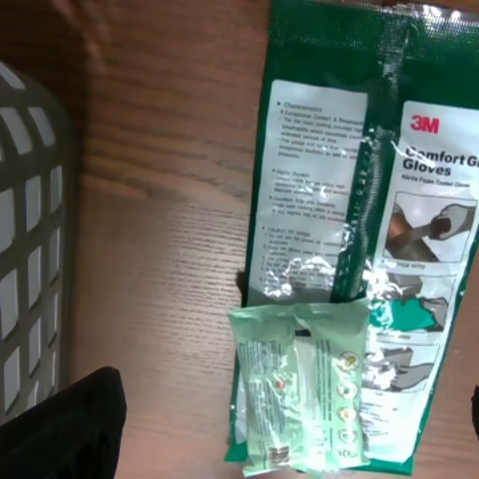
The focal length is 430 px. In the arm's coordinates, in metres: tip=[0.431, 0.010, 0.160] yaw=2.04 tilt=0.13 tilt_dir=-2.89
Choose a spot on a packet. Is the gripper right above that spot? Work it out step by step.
Packet: at (397, 81)
Going straight down, the gripper lands at: (286, 209)
Offset right in the image ≈ 0.056 m
Offset up in the image ≈ 0.069 m
Image right, in the arm's axes = (cos(yaw), sin(yaw)) = (cos(2.04), sin(2.04)) = (-0.452, 0.892)
Image up, in the arm's axes = (-sin(yaw), cos(yaw)) = (-0.892, -0.452)
Move = offset right × image right + offset up × image up = 0.056 × (-0.452, 0.892) + 0.069 × (-0.892, -0.452) = (-0.087, 0.019) m
New position = tip + move = (0.431, 0.010) + (-0.087, 0.019) = (0.344, 0.029) m
Length of the move = √((-0.087)² + 0.019²) = 0.089 m
Lined up (within 0.02 m)? 0.089 ≥ 0.02, so no
